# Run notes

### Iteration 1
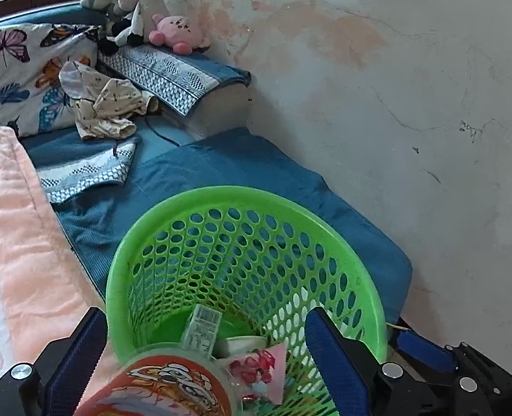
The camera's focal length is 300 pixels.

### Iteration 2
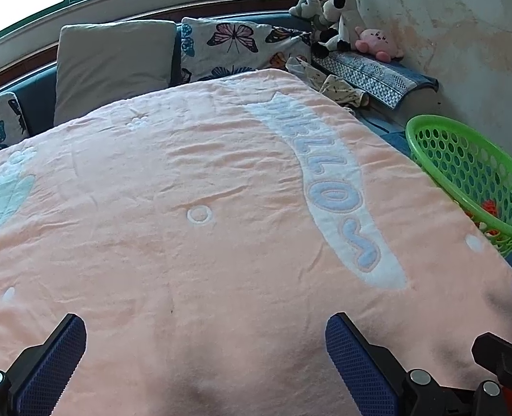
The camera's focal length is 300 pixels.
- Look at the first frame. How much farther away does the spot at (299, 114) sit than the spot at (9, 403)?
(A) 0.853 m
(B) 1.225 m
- A
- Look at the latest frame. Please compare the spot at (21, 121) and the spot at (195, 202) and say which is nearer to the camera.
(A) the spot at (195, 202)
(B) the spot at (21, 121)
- A
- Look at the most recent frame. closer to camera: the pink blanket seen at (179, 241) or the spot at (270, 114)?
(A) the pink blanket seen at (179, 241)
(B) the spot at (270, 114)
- A
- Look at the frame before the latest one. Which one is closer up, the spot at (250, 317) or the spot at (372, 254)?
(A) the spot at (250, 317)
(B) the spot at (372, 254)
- A
